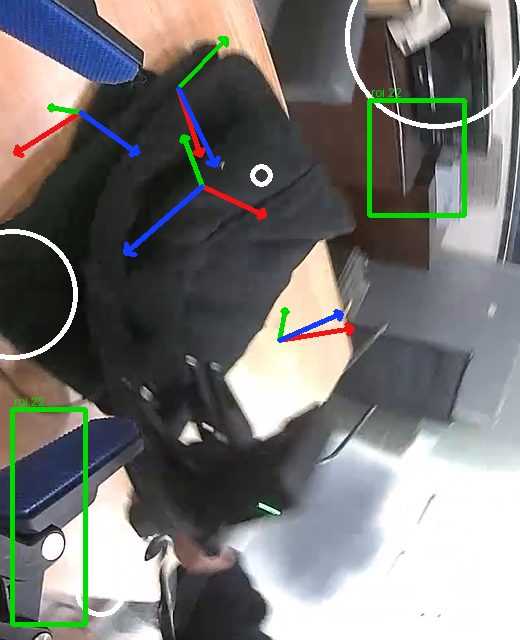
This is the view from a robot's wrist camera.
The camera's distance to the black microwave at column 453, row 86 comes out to 1.19 m.
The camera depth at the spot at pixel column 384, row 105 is 1.25 m.
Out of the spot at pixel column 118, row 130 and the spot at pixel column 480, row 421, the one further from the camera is the spot at pixel column 480, row 421.
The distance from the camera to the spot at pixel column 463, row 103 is 1.22 m.
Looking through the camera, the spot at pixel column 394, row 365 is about 1.76 m away.
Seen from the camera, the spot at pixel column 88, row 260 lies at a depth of 0.25 m.
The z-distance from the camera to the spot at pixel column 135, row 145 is 0.25 m.
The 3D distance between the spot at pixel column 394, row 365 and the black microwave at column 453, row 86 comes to 1.19 m.
